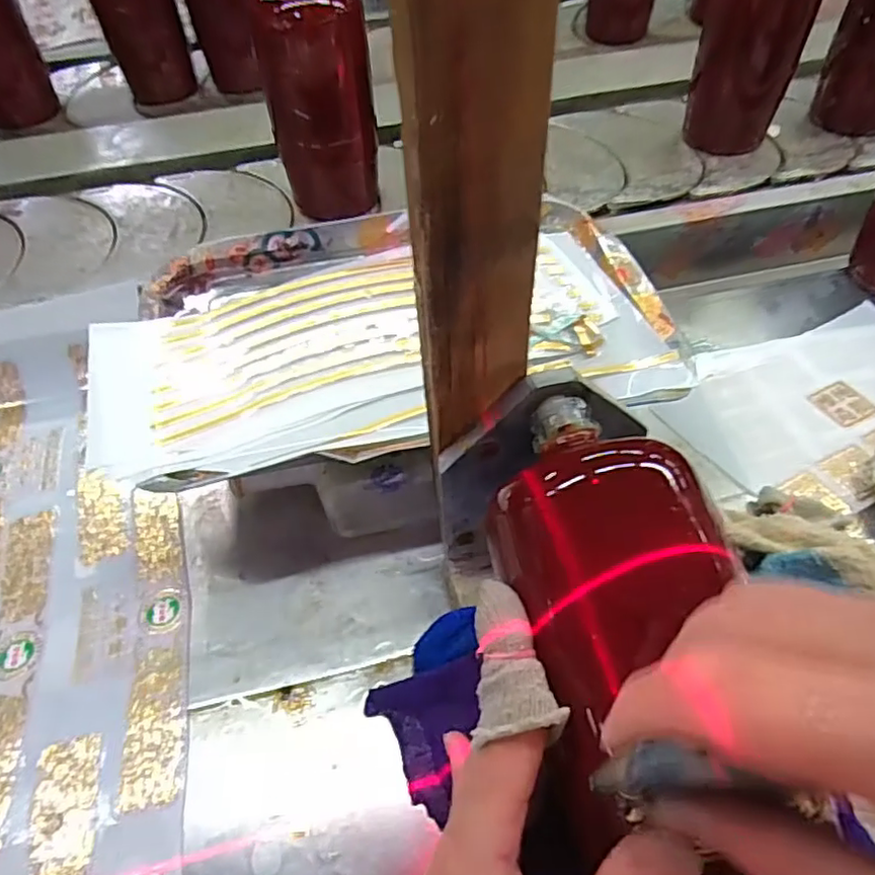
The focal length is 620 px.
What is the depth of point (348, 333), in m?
0.368
